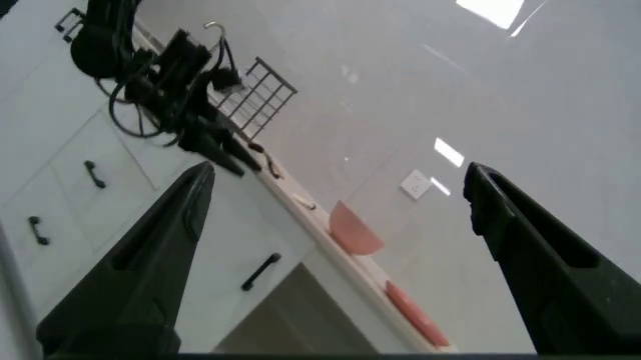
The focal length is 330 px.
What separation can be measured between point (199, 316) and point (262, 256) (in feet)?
0.631

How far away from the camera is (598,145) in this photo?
1058 millimetres

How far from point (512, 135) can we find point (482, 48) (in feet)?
1.277

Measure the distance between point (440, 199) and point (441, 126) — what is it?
28.9 cm

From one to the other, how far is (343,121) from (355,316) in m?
0.943

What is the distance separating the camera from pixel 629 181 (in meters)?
0.998

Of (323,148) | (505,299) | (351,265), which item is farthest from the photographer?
(323,148)

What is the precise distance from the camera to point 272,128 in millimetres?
1498

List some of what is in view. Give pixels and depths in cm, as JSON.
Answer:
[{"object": "bowl", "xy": [354, 228], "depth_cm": 69.8}]

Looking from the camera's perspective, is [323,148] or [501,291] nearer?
[501,291]

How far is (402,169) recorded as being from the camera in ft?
4.101

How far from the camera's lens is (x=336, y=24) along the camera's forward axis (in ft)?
5.118

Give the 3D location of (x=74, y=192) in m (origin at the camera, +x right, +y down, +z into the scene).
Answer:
(-0.712, 0.037, 0.958)

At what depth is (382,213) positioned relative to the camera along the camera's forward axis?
1227mm

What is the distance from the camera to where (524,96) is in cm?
117.9

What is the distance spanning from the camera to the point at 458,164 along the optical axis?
1186mm

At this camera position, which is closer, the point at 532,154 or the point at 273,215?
the point at 273,215

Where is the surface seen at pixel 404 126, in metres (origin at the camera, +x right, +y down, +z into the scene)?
(0.348, -0.213, 1.300)
